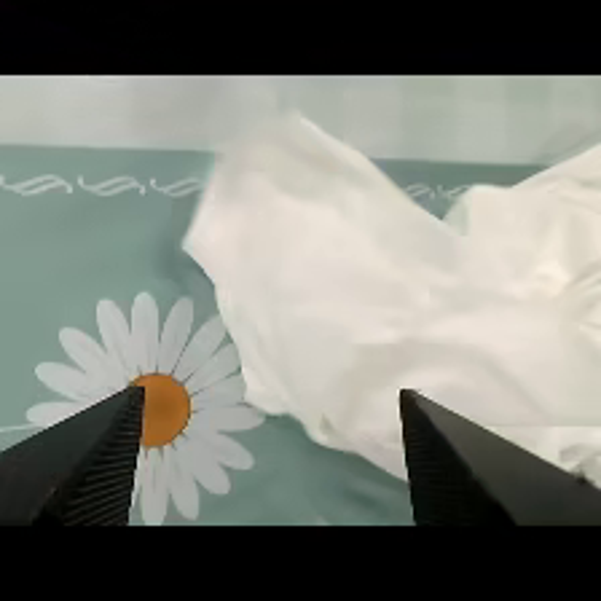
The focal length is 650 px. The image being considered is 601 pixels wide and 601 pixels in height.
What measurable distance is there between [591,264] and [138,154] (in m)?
0.306

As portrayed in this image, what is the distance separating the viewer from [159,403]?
0.324 meters

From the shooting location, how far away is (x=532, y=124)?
16.51 inches

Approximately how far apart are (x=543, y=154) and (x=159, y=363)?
0.937 feet

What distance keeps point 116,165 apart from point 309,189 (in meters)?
0.105

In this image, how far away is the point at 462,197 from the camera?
1.306 ft

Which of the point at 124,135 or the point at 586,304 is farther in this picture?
the point at 586,304

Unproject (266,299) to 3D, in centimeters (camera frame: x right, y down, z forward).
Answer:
(-0.7, -0.6, 34.6)

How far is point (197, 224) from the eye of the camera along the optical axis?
0.329m

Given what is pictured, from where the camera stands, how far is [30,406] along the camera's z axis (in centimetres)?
29.9

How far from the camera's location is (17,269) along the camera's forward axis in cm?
29.5

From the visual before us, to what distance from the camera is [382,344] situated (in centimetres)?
37.2

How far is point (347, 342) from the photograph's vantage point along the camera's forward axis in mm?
363

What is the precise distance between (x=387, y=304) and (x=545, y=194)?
14.4 cm

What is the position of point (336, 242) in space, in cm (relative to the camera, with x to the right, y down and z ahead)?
(3.2, -3.8, 36.2)

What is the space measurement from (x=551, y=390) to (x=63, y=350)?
30.3 centimetres

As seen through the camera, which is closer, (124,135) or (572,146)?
(124,135)

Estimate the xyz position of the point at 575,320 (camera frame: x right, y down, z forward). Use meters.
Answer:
(0.197, 0.007, 0.430)

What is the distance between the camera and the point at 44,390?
0.301 m

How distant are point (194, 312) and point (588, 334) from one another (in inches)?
10.71
